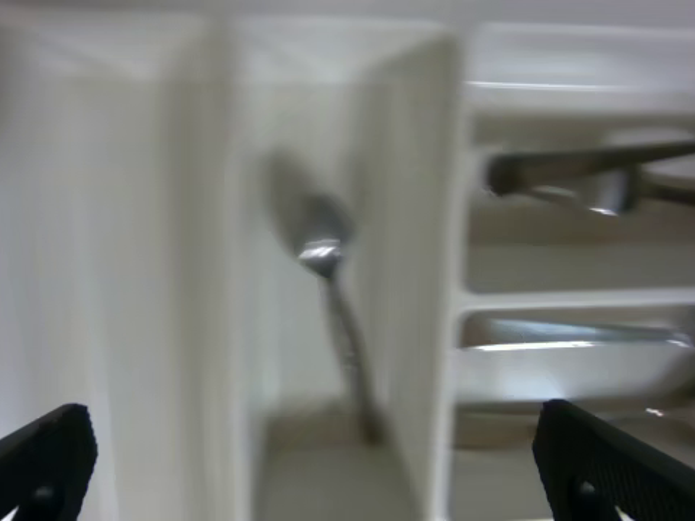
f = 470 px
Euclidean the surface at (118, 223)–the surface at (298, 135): 3.5 in
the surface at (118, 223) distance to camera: 8.0 in
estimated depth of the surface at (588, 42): 7.2 in
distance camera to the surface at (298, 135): 8.2 in
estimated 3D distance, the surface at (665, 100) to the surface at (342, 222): 6.3 in
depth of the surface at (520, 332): 9.3 in
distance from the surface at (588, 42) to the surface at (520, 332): 5.1 in
